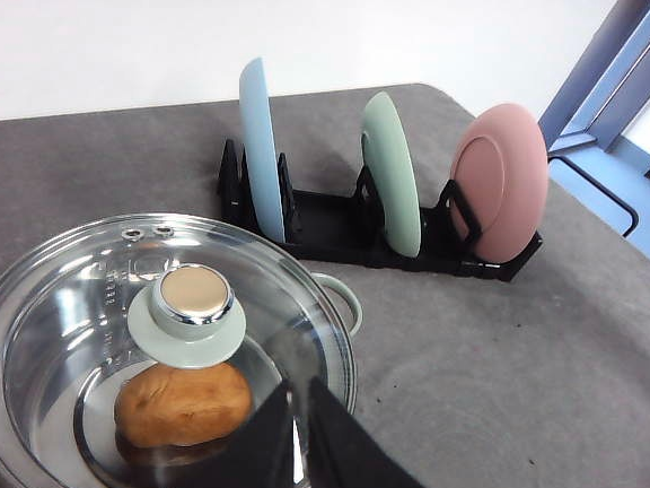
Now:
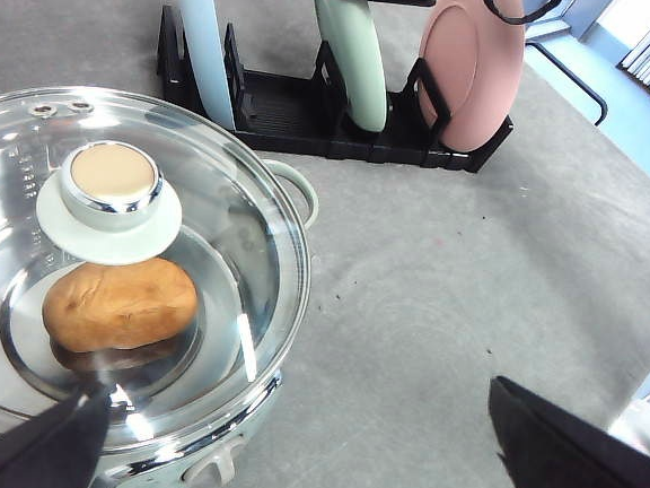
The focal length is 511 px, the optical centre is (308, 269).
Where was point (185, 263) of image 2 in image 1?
[242, 367]
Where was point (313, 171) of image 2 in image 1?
[353, 278]
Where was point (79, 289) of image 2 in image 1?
[150, 388]
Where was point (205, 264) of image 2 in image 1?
[259, 369]
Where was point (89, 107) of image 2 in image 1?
[170, 231]
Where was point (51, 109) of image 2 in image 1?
[139, 233]
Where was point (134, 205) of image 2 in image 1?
[209, 318]
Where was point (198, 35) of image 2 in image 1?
[259, 167]
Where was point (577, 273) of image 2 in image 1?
[616, 383]
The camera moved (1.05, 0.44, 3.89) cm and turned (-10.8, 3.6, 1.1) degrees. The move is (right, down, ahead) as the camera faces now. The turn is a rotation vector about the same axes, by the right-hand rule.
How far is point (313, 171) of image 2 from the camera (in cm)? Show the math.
Same point in image 1: (353, 278)
Lens distortion: small
Corrected for the turn = (353, 278) rotated by (10.8, -3.6, -1.1) degrees = (320, 180)
Parallax in y = 180 - 171 = 9 px, too small to triangulate
Estimated depth ≈ 58.9 cm
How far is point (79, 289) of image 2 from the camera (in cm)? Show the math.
Same point in image 1: (150, 388)
Lens distortion: small
Corrected for the turn = (150, 388) rotated by (10.8, -3.6, -1.1) degrees = (120, 294)
Parallax in x = 120 - 79 = 41 px
Pixels from centre = 120 - 308 = -188 px
Depth = (focal length × move right - pixels from centre × move ahead) / parallax = (511 × 1.05 - (-188) × 3.89) / 41 = (536.55 - (-731.32)) / 41 = 1267.87 / 41 = 30.9 cm
